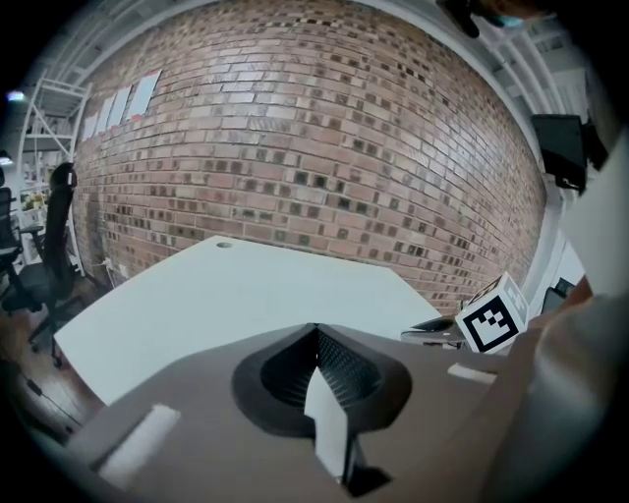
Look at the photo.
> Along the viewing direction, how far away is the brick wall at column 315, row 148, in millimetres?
491 millimetres
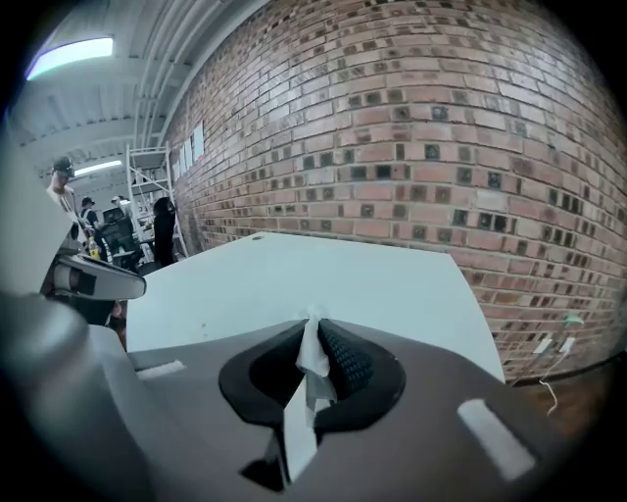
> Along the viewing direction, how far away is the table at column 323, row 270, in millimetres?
336 millimetres
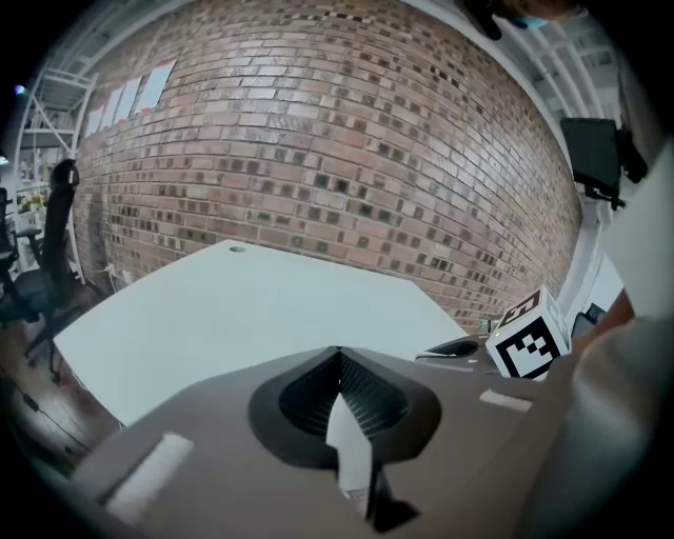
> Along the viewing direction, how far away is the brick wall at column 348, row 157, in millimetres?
495 millimetres
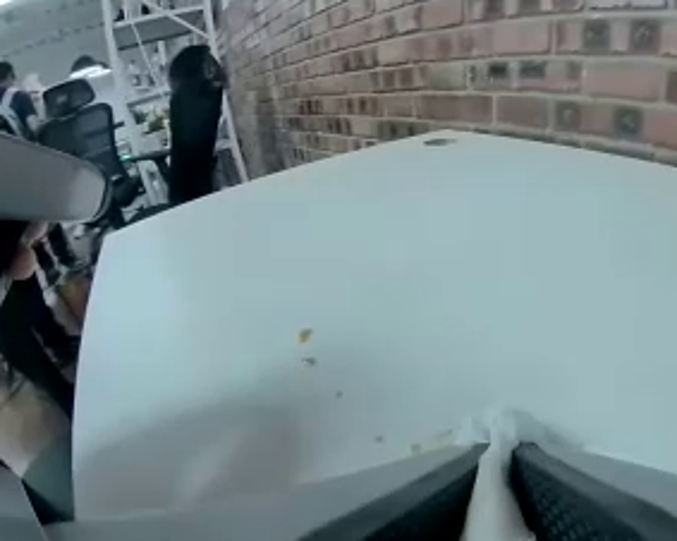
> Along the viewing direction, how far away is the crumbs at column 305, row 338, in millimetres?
206 millimetres
